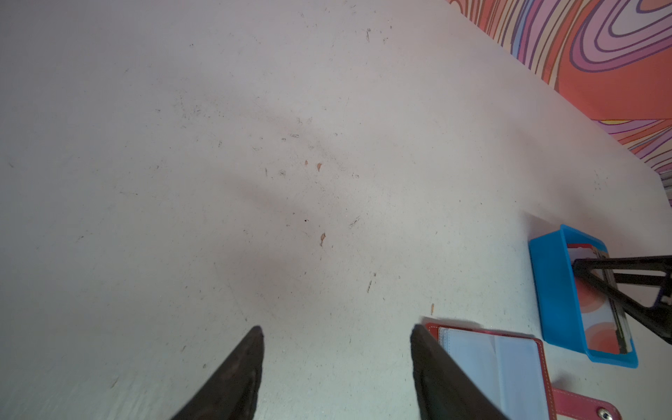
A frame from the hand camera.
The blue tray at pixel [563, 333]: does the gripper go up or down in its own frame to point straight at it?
down

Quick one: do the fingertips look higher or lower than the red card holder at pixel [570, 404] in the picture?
higher

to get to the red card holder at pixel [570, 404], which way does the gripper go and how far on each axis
9 inches to the right, 7 inches down, 2 inches forward

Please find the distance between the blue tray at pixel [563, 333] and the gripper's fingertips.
11 inches

